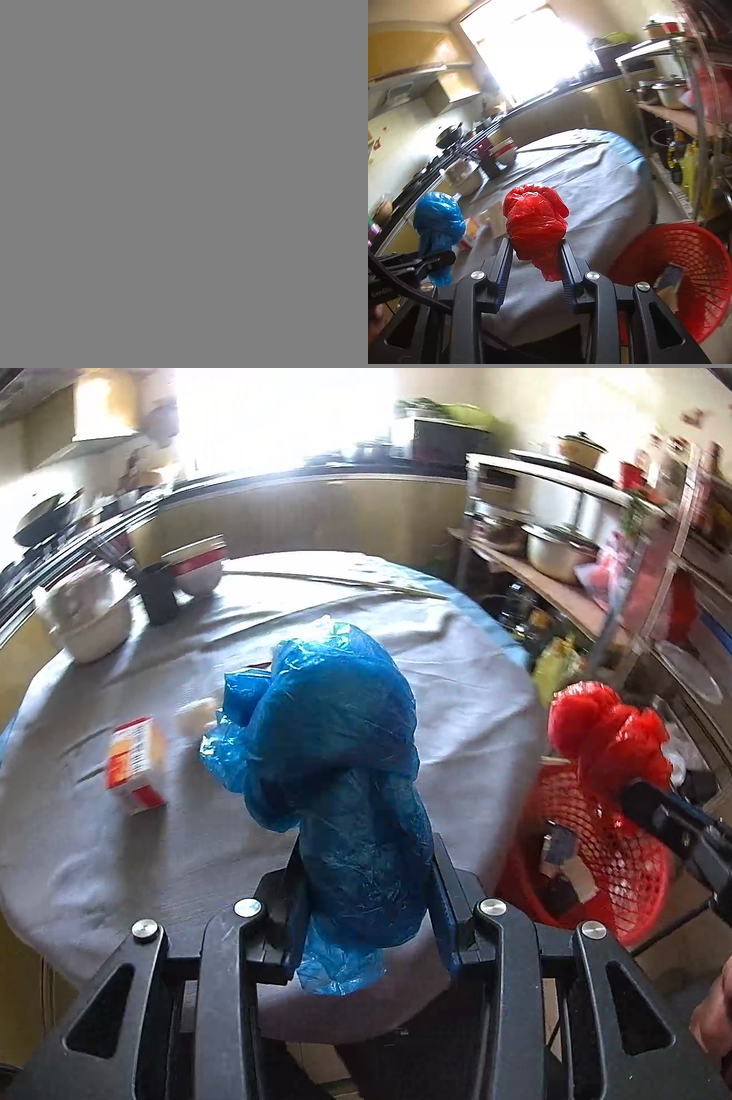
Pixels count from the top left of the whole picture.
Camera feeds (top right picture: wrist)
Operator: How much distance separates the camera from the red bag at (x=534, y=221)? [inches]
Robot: 4.6 in
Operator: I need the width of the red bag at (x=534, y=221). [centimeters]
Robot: 4.1 cm
